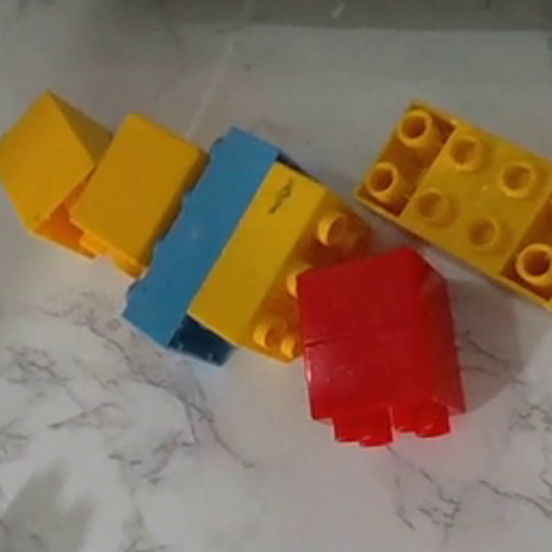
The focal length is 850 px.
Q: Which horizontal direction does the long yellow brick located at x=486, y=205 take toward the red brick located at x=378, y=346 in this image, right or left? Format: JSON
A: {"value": "left"}
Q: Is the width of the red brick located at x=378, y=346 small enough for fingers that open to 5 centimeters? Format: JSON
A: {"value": true}
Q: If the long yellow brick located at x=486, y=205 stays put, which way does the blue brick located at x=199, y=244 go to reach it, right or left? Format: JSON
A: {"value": "right"}
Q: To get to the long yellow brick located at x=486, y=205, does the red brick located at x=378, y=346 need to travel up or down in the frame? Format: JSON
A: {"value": "up"}
